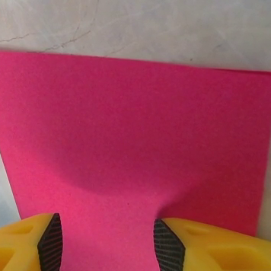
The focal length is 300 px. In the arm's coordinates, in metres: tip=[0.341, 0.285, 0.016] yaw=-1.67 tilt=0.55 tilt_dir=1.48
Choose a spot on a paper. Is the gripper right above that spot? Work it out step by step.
Paper: pixel (125, 129)
Spot straight below the gripper: (122, 213)
Gap right in the picture ≈ 0.001 m
Gap up in the picture ≈ 0.032 m
Picture right, in the arm's axes = (cos(yaw), sin(yaw)) = (cos(-1.67), sin(-1.67)) = (-0.099, -0.995)
Picture up, in the arm's axes = (-sin(yaw), cos(yaw)) = (0.995, -0.099)
Move = gap right * picture right + gap up * picture up = 0.001 * (-0.099, -0.995) + 0.032 * (0.995, -0.099) = (0.032, -0.004) m
Target = tip + move = (0.341, 0.285) + (0.032, -0.004) = (0.373, 0.281) m
Distance to move = sqrt(0.032^2 + (-0.004)^2) = 0.032 m
Lined up (within 0.02 m)? 0.032 >= 0.02, so no
